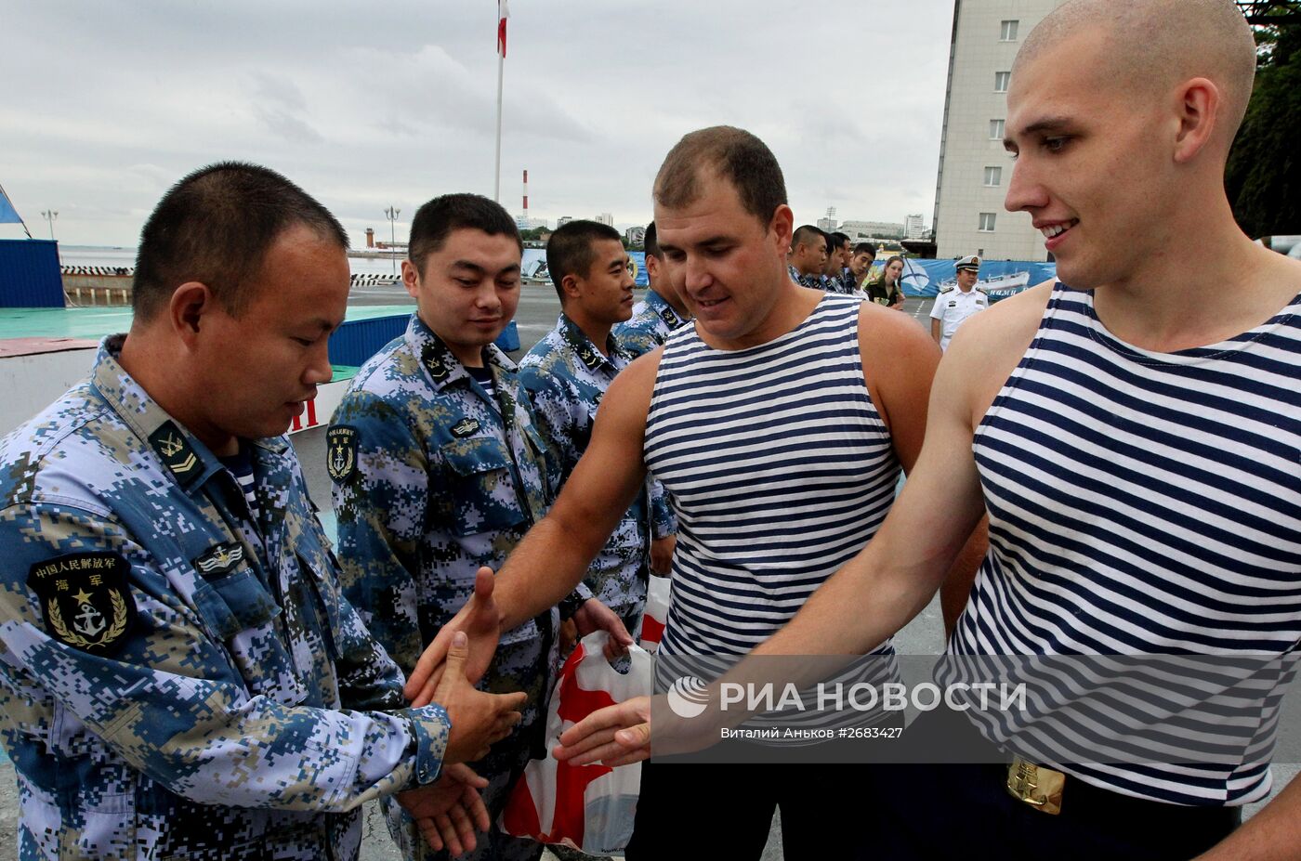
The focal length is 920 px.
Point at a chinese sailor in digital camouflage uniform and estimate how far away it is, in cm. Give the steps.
Location: (578, 400)
Edges: (570, 221), (624, 639)
Size in the image = sqrt((624 - 570)^2 + (639 - 221)^2) = 421 px
Real size: about 87.7 cm
Distance = focal length * real size / size in the image = 920 * 87.7 / 421 = 191.6 cm
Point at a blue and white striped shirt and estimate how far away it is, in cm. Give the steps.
Location: (764, 476)
Edges: (722, 653), (823, 296)
Size in the image = sqrt((823 - 722)^2 + (653 - 296)^2) = 371 px
Real size: about 46.0 cm
Distance = focal length * real size / size in the image = 920 * 46.0 / 371 = 114.1 cm
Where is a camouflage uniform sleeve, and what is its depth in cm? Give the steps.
Location: (383, 522)
Edges: (370, 394), (399, 665)
Size in the image = sqrt((399 - 370)^2 + (665 - 394)^2) = 273 px
Real size: about 38.0 cm
Distance = focal length * real size / size in the image = 920 * 38.0 / 273 = 128.1 cm
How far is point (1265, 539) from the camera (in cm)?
74.4
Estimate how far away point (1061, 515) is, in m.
0.829
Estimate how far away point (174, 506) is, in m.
0.809
